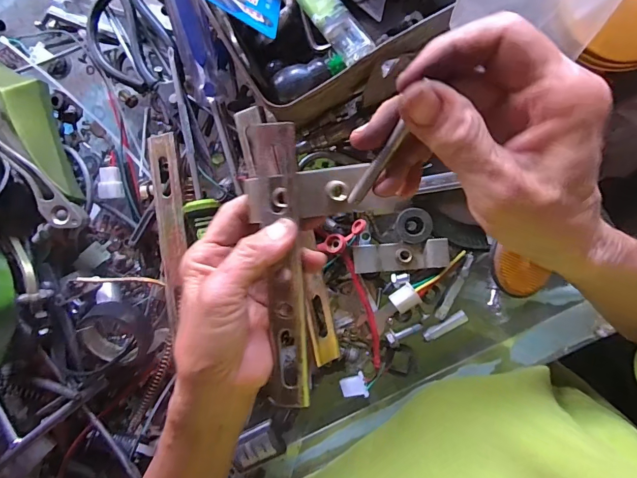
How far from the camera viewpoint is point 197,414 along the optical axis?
225 millimetres

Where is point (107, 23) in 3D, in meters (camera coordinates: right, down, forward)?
(-0.186, -0.190, 0.328)

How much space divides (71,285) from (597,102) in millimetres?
365

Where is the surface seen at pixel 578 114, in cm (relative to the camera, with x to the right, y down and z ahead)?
(10.1, -4.9, 15.6)

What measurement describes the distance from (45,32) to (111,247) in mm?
207

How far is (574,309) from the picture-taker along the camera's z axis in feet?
1.043

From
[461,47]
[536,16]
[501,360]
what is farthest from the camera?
[501,360]

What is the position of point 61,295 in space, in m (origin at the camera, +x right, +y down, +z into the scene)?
(-0.218, 0.048, 0.314)

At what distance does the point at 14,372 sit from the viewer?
1.172 ft

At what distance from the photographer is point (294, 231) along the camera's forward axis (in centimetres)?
22.3

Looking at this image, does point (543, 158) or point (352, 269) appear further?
point (352, 269)

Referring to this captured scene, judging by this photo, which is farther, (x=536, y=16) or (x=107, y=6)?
(x=107, y=6)

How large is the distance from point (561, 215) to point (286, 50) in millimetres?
228

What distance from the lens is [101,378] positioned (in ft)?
1.033

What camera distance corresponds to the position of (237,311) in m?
0.211

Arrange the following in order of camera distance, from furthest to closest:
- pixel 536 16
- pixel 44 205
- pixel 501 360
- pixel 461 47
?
pixel 501 360, pixel 44 205, pixel 536 16, pixel 461 47

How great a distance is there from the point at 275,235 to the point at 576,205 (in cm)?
14.5

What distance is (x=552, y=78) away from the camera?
156 mm

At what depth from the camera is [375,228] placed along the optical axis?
0.321 m

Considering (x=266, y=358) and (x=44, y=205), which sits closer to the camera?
(x=266, y=358)

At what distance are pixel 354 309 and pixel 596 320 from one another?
0.186 metres

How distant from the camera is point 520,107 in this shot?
167 mm

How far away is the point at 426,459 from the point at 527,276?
0.498 feet
